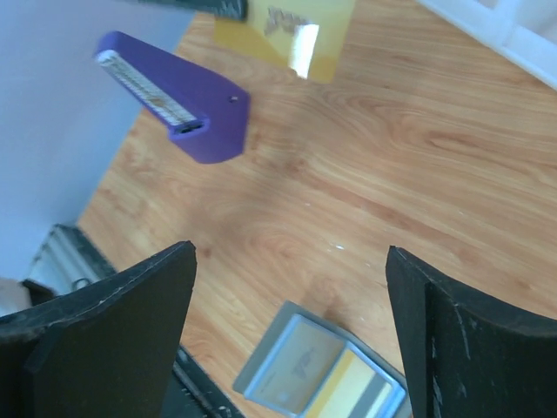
How far into the scene is the gold credit card located at <291, 34>, counting from the camera? [cm] 22.9 centimeters
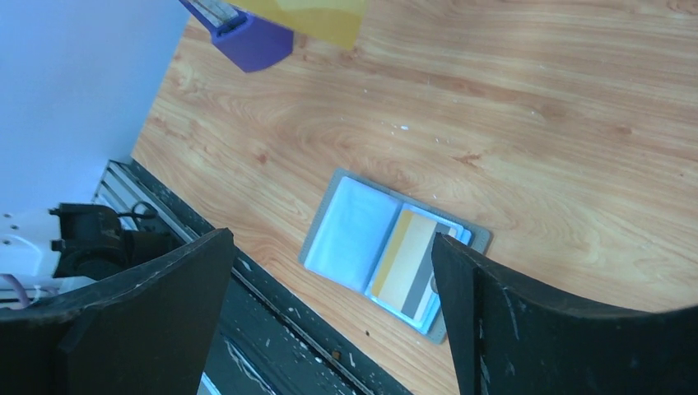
How far into the scene is the gold credit card located at <326, 20>, counting from the camera? [cm] 15.7 centimeters
